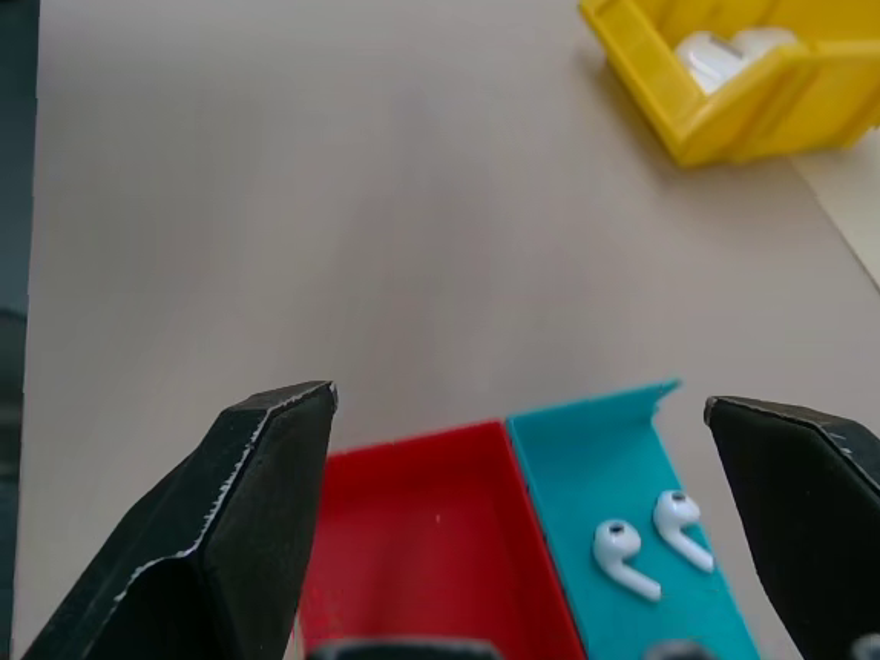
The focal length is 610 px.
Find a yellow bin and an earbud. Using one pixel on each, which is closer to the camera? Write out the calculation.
Yellow bin: at (825, 88), depth ≈ 29.5 cm
Earbud: at (618, 541), depth ≈ 19.7 cm
Comparison: 19.7 < 29.5
Answer: earbud
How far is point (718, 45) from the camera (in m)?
0.353
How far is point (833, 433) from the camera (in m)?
0.073
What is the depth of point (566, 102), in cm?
32.8
